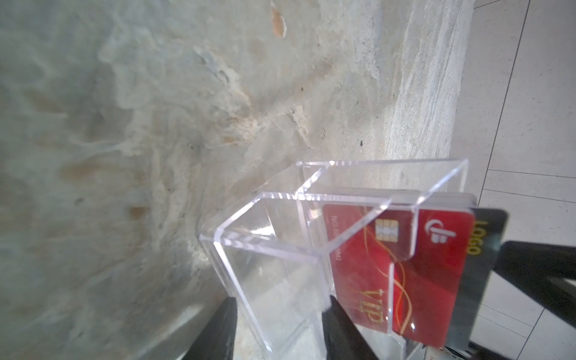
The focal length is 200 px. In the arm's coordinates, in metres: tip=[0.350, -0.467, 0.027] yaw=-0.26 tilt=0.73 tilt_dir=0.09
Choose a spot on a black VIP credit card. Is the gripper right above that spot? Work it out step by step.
Black VIP credit card: pixel (489, 229)
Spot straight below the gripper: (261, 289)
Offset right in the picture ≈ 0.043 m
Offset up in the picture ≈ 0.044 m
Picture right, in the arm's axes = (cos(yaw), sin(yaw)) = (cos(-0.26), sin(-0.26)) = (0.966, -0.257)
Picture up, in the arm's axes = (-sin(yaw), cos(yaw)) = (0.257, 0.966)
Move = offset right · picture right + offset up · picture up = 0.043 · (0.966, -0.257) + 0.044 · (0.257, 0.966) = (0.053, 0.031) m
Target = tip + move = (0.350, -0.467) + (0.053, 0.031) = (0.403, -0.436) m
Distance to move = √(0.053² + 0.031²) = 0.061 m
Lined up (within 0.02 m)? 0.061 ≥ 0.02, so no
